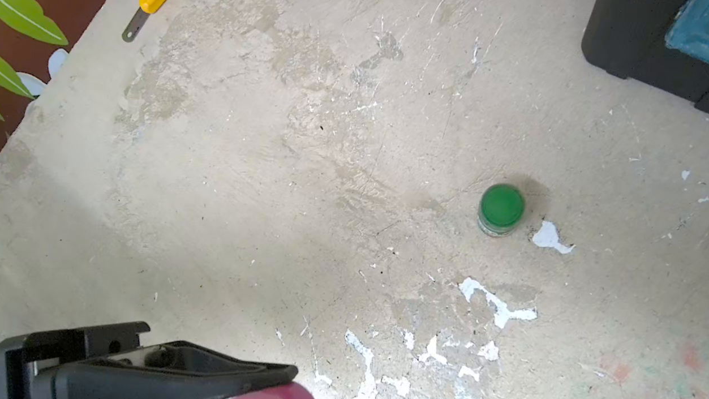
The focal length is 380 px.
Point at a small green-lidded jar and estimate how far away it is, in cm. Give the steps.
Position in the image: (501, 211)
Edge pixels: (478, 210), (524, 210)
Span in the image = 524 - 478 = 46 px
True span ~ 3.3 cm
Distance = focal length * true span / span in the image = 380 * 3.3 / 46 = 27.3 cm
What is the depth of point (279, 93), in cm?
38.7
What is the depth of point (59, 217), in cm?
41.4
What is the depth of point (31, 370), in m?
0.14
